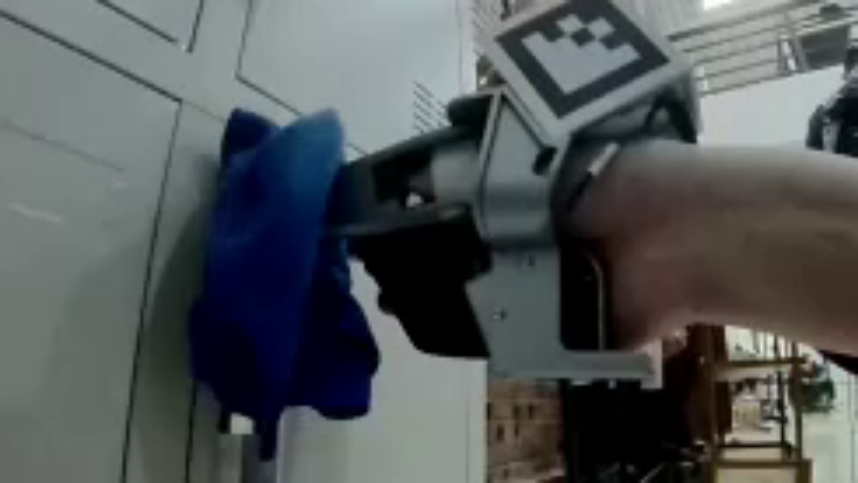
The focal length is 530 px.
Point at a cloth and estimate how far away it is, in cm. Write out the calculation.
Pixel: (281, 260)
Edge pixels: (283, 127), (283, 411)
Size in pixels = 411 - 127 = 284 px
Physical size: about 12.4 cm
Depth = focal length * physical size / size in pixels = 530 * 12.4 / 284 = 23.1 cm
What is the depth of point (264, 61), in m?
0.303
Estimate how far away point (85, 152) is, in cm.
20.9
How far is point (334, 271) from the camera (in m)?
0.243
